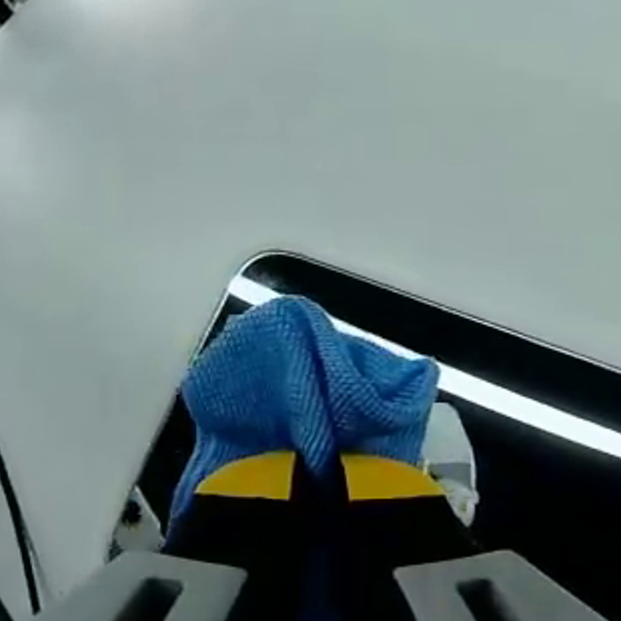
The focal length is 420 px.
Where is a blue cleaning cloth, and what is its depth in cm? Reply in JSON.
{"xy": [283, 379], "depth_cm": 10.3}
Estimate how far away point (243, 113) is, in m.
0.203
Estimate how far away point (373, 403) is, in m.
0.098
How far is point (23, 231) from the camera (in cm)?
21.8
